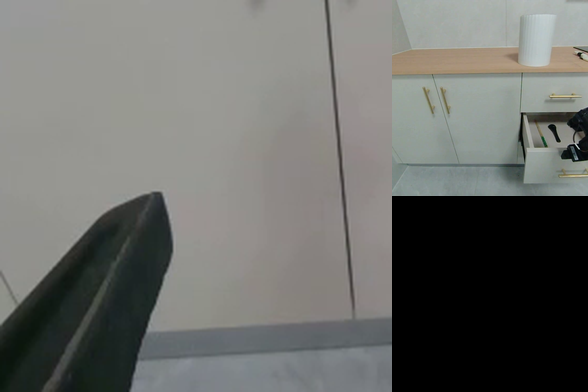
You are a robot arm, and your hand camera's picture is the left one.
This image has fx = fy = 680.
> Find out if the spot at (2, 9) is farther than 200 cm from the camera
No
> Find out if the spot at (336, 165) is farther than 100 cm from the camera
No
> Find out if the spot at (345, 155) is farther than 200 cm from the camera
No
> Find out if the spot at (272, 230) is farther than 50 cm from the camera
Yes
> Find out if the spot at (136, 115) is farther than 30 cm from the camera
Yes
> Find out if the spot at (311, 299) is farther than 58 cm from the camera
Yes
